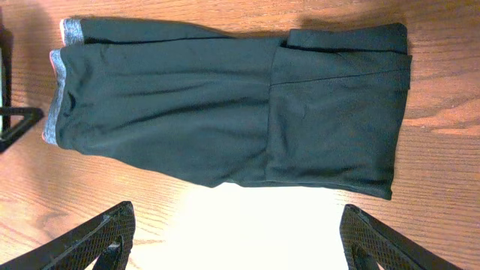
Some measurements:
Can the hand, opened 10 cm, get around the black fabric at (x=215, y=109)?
no

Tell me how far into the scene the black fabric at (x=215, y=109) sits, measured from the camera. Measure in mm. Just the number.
303

